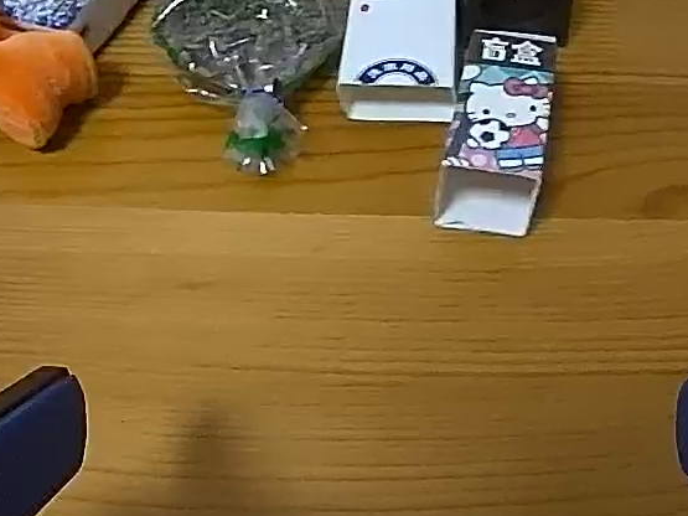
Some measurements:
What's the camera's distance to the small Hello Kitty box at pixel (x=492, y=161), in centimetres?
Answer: Roughly 21.8 cm
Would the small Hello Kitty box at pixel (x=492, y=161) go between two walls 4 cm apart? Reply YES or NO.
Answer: YES
